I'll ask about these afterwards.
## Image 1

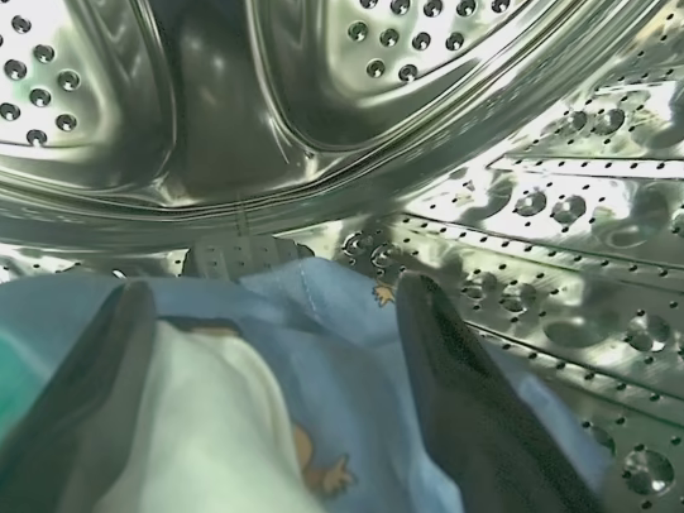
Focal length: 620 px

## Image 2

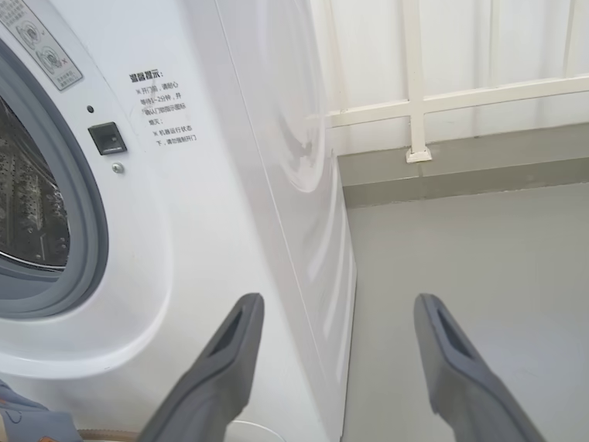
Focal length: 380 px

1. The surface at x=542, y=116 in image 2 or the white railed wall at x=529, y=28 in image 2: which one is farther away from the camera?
surface at x=542, y=116 in image 2
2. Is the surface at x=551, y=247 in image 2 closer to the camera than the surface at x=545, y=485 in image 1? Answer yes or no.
No
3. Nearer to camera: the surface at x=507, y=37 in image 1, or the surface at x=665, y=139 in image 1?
surface at x=665, y=139 in image 1
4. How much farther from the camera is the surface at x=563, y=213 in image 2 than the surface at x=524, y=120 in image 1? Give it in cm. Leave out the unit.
50.0
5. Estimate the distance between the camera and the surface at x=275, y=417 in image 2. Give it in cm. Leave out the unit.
42.4
